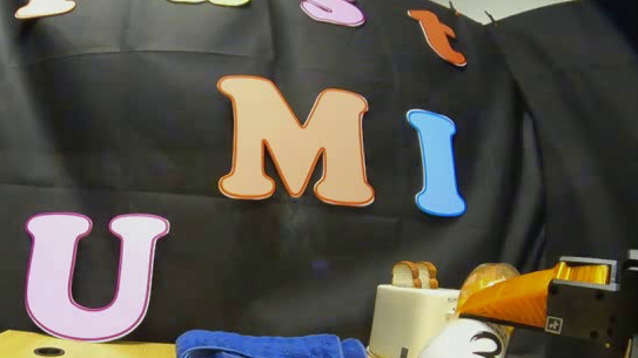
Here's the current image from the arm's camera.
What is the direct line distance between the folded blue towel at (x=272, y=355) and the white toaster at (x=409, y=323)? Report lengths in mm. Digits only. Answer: 253
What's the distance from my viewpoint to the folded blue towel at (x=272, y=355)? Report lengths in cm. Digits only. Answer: 55.7
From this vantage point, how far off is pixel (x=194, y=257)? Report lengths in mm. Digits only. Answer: 717
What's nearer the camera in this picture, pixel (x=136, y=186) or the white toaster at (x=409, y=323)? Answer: white toaster at (x=409, y=323)
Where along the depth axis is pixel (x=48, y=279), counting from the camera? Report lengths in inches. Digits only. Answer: 22.6
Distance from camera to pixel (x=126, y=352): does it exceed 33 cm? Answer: Yes
